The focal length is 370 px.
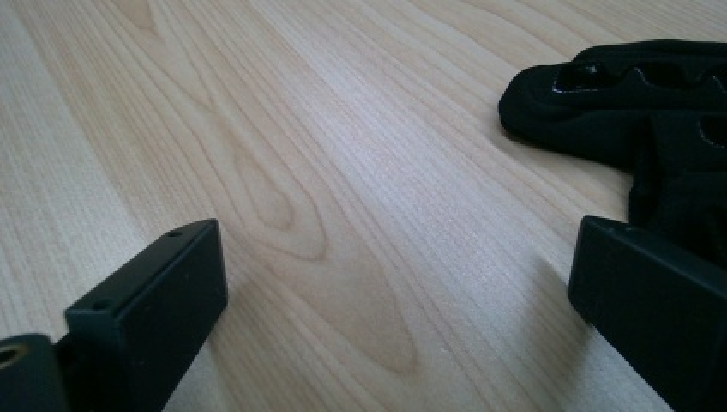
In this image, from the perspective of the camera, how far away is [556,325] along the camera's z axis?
9.3cm

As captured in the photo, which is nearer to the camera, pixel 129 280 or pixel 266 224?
pixel 129 280

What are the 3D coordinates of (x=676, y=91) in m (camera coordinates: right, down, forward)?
(0.090, -0.033, 0.106)

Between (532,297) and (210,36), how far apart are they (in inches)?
5.69

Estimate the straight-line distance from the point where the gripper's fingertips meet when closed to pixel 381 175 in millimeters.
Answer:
16

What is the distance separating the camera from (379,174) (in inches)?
4.50

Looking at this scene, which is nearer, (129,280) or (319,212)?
(129,280)

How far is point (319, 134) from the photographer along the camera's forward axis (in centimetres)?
12.1

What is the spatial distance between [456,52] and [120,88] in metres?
0.12

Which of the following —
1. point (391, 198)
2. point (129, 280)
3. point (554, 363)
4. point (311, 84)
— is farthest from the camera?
point (311, 84)

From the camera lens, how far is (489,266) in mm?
100

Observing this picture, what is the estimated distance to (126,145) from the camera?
0.392 ft

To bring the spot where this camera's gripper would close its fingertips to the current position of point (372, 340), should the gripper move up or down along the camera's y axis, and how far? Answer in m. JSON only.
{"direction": "down", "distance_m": 0.027}

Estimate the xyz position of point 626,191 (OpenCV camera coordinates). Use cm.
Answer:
(7.9, -0.4, 11.1)

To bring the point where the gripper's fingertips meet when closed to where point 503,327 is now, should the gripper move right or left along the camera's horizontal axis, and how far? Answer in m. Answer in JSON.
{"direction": "right", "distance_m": 0.026}

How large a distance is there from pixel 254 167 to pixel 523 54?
10.7 cm

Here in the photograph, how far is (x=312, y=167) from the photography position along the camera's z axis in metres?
0.12

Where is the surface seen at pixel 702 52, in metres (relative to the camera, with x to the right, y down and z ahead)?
(0.106, -0.048, 0.116)

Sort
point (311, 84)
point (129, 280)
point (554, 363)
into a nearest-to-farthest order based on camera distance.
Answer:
point (129, 280), point (554, 363), point (311, 84)

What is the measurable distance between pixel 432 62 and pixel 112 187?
115 millimetres

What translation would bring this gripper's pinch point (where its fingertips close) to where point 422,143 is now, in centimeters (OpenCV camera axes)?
(1.0, -2.7, 0.7)

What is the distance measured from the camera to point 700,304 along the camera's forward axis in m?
0.06

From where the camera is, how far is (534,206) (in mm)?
109

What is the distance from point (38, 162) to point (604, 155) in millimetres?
175

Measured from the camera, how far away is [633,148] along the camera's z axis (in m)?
0.11

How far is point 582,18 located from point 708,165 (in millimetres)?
85
